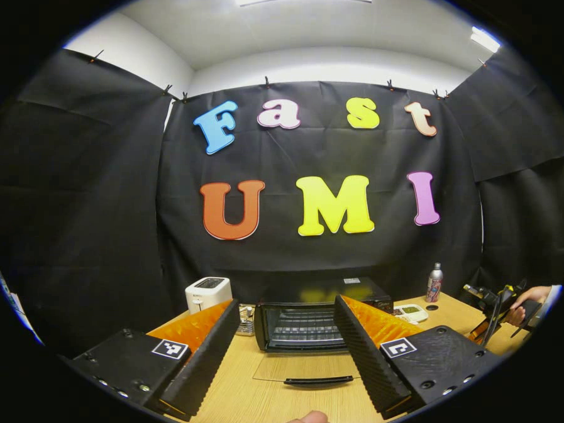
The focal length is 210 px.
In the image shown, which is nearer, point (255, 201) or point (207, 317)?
point (207, 317)

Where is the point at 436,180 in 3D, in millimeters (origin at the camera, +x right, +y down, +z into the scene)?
(748, -178, 757)

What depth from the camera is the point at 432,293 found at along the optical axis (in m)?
0.532

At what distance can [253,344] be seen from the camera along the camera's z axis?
45.7cm

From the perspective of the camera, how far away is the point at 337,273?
77.0cm

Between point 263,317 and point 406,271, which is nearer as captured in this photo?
point 263,317

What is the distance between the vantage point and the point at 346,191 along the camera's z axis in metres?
0.829

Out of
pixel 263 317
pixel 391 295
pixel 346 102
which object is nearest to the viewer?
pixel 263 317

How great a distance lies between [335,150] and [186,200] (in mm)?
738

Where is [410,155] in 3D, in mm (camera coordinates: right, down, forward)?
(617, -311, 794)

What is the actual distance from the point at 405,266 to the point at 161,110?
5.054 feet

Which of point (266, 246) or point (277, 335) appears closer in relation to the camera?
point (277, 335)

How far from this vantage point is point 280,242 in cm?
82.5

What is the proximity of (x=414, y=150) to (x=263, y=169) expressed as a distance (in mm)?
752

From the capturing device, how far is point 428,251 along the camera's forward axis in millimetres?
736

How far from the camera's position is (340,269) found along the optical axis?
2.533 feet

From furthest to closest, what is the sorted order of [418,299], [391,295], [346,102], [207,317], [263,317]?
[346,102] > [391,295] > [418,299] > [263,317] > [207,317]

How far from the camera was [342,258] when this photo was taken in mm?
781

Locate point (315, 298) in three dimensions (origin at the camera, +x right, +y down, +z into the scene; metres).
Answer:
(0.077, 0.231, 0.427)

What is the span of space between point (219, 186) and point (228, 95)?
0.627 meters

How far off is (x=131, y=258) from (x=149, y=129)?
708 millimetres

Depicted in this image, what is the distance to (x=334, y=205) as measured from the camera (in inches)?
32.63

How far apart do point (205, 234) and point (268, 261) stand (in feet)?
1.016
